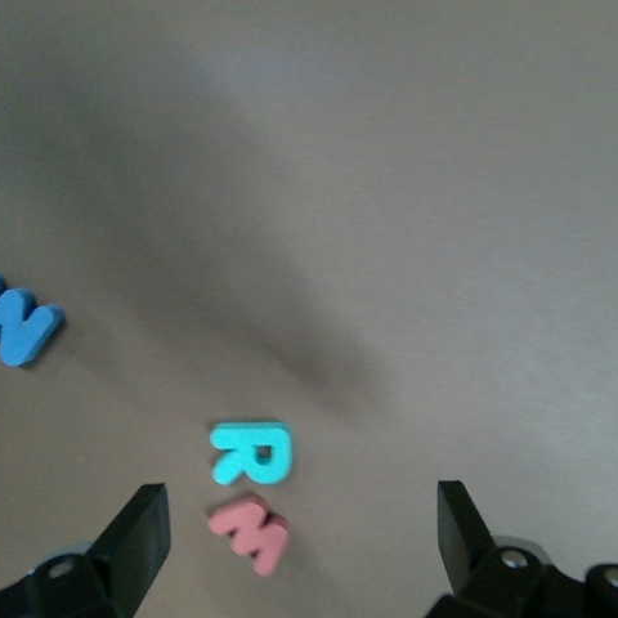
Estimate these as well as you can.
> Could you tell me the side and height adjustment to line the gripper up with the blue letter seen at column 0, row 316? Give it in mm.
left 135, up 51
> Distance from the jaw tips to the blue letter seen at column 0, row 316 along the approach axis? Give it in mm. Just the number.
58
